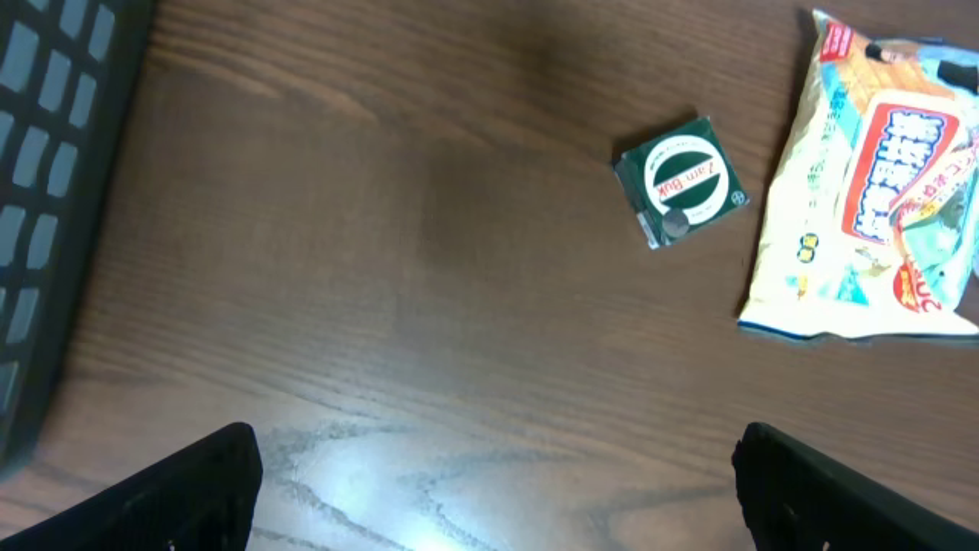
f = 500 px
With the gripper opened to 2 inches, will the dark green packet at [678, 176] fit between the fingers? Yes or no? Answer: no
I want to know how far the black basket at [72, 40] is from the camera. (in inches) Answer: 9.0 inches
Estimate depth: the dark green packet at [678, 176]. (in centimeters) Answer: 30.3 centimeters
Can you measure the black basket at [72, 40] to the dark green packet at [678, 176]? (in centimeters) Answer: 32.1 centimeters
